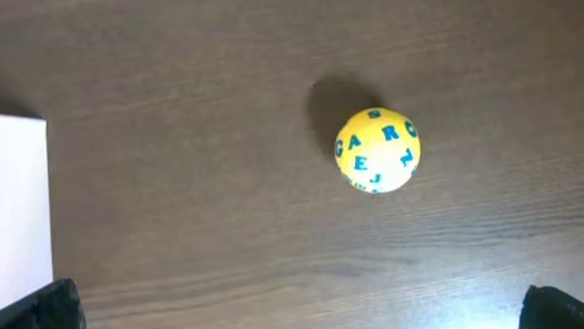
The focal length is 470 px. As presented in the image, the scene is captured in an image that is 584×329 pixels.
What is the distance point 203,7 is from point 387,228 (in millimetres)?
248

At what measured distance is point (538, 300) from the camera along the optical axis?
0.297 ft

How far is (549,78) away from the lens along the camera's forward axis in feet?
1.322

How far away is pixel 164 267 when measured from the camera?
40.8cm

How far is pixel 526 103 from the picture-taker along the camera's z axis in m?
0.404

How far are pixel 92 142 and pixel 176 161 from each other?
73 mm

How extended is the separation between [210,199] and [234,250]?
0.155ft

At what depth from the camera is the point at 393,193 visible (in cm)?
40.6

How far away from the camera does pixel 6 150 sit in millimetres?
338

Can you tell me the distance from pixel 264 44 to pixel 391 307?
0.827ft

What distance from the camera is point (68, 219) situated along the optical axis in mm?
407

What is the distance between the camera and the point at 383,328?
409mm

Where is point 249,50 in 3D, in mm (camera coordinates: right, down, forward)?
(-36, -99, 403)

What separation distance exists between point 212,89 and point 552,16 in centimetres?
30.8

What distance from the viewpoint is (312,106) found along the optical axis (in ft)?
1.325

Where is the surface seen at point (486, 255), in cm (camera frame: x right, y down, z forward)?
(16.9, 7.9, 40.7)

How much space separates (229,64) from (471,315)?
0.988 ft

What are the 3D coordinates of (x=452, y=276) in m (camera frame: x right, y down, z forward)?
(0.140, 0.096, 0.408)
